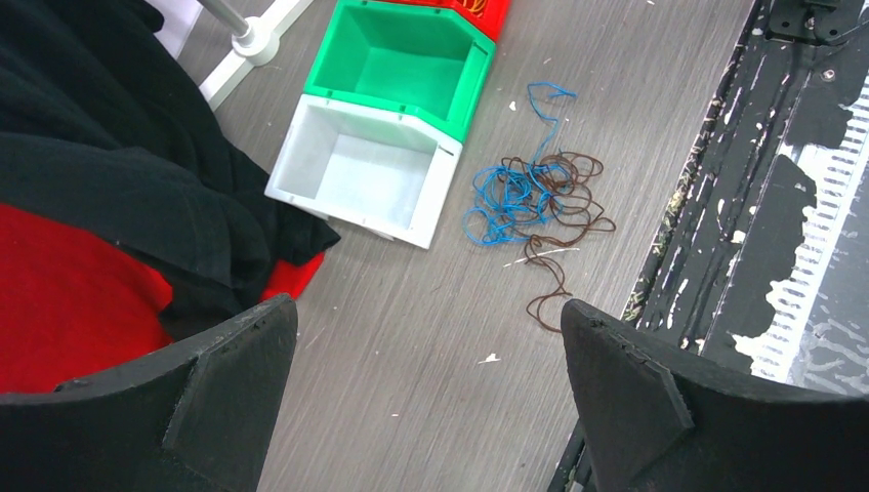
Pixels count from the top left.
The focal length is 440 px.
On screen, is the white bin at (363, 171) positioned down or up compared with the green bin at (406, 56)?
down
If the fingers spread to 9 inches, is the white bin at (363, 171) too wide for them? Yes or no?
no
